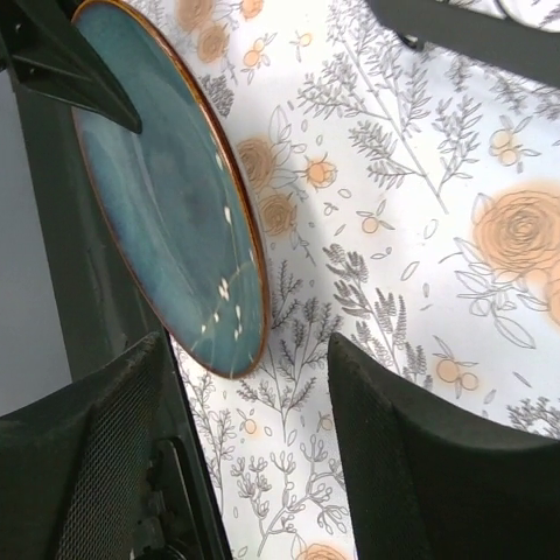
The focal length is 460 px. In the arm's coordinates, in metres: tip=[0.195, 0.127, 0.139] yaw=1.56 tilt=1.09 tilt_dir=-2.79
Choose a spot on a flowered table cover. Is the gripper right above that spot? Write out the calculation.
Flowered table cover: pixel (439, 191)
Going straight down, the gripper lands at: (375, 339)
Error right in the image ~ 0.037 m
Error up in the image ~ 0.078 m
Image right, in the arm's axes = (cos(yaw), sin(yaw)) = (cos(1.56), sin(1.56)) = (0.011, 1.000)
Image up, in the arm's axes = (-sin(yaw), cos(yaw)) = (-1.000, 0.011)
Move = error right * image right + error up * image up = 0.037 * (0.011, 1.000) + 0.078 * (-1.000, 0.011) = (-0.078, 0.038) m
New position = tip + move = (0.195, 0.127) + (-0.078, 0.038) = (0.117, 0.165) m
Length of the move = sqrt((-0.078)**2 + 0.038**2) = 0.087 m
Lined up (within 0.02 m)? 0.087 >= 0.02, so no
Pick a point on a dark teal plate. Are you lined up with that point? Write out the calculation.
Dark teal plate: pixel (169, 186)
Going straight down, the gripper lands at: (375, 339)
Error right in the image ~ -0.096 m
Error up in the image ~ 0.087 m
Image right, in the arm's axes = (cos(yaw), sin(yaw)) = (cos(1.56), sin(1.56)) = (0.011, 1.000)
Image up, in the arm's axes = (-sin(yaw), cos(yaw)) = (-1.000, 0.011)
Move = error right * image right + error up * image up = -0.096 * (0.011, 1.000) + 0.087 * (-1.000, 0.011) = (-0.088, -0.095) m
New position = tip + move = (0.195, 0.127) + (-0.088, -0.095) = (0.107, 0.032) m
Length of the move = sqrt((-0.088)**2 + (-0.095)**2) = 0.129 m
Lined up (within 0.02 m)? 0.129 >= 0.02, so no
